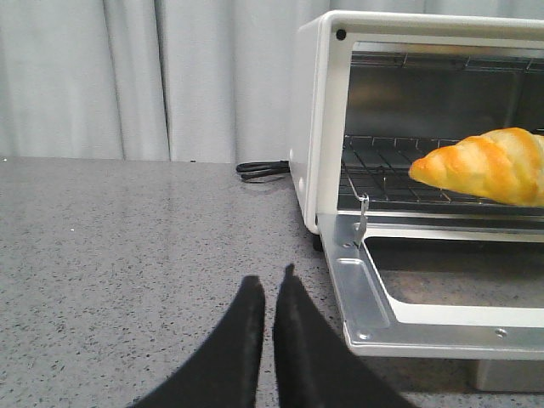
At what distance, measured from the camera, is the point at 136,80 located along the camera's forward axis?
2.079ft

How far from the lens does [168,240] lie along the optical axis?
403 millimetres

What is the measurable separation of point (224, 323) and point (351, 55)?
27.7 cm

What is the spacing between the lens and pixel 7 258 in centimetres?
35.9

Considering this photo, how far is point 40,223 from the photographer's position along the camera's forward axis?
43.2 cm

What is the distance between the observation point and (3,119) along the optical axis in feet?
2.165

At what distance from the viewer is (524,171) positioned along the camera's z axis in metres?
0.291

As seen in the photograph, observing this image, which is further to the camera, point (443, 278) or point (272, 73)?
point (272, 73)

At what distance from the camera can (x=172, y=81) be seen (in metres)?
0.636

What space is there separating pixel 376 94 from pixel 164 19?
0.325 m

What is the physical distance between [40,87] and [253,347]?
0.692m

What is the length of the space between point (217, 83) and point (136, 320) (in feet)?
1.434

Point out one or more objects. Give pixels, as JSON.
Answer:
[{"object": "dark cable", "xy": [264, 170]}]

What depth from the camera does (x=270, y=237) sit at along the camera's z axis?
417 mm

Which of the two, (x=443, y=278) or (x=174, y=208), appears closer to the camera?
(x=443, y=278)

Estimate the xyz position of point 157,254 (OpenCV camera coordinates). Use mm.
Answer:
(-103, 62, 376)

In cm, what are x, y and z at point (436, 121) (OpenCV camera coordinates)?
(21.6, -8.4, 55.2)

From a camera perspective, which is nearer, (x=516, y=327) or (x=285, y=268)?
(x=516, y=327)
